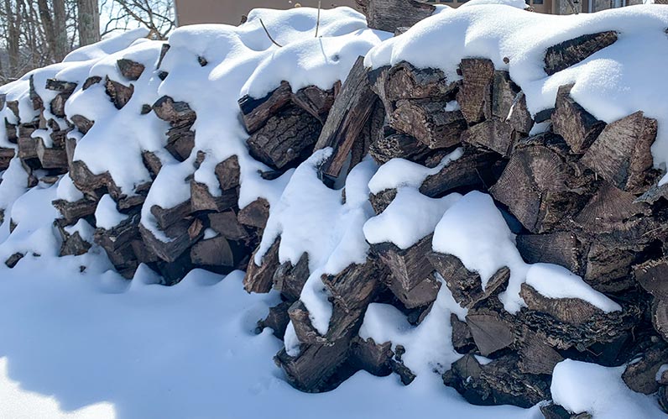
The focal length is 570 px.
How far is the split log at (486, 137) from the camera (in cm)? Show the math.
Edges: (466, 130), (513, 146)
Real span: about 21.5 cm
Apparent span = sqrt((513 - 466)^2 + (146 - 130)^2) = 50 px
Distance from the camera = focal length * real span / apparent span = 570 * 21.5 / 50 = 245.1 cm
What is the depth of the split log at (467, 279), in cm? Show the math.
Edges: (427, 256), (510, 275)
Real span: about 34.3 cm
Apparent span = sqrt((510 - 427)^2 + (275 - 256)^2) = 85 px
Distance from the camera = focal length * real span / apparent span = 570 * 34.3 / 85 = 230.0 cm
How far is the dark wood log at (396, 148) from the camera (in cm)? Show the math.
Edges: (370, 155), (430, 149)
Real span: about 29.2 cm
Apparent span = sqrt((430 - 370)^2 + (155 - 149)^2) = 60 px
Distance from the camera = focal length * real span / apparent span = 570 * 29.2 / 60 = 277.4 cm
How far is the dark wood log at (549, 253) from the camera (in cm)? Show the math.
Edges: (516, 240), (582, 255)
Real span: about 26.1 cm
Apparent span = sqrt((582 - 516)^2 + (255 - 240)^2) = 68 px
Distance from the camera = focal length * real span / apparent span = 570 * 26.1 / 68 = 218.8 cm
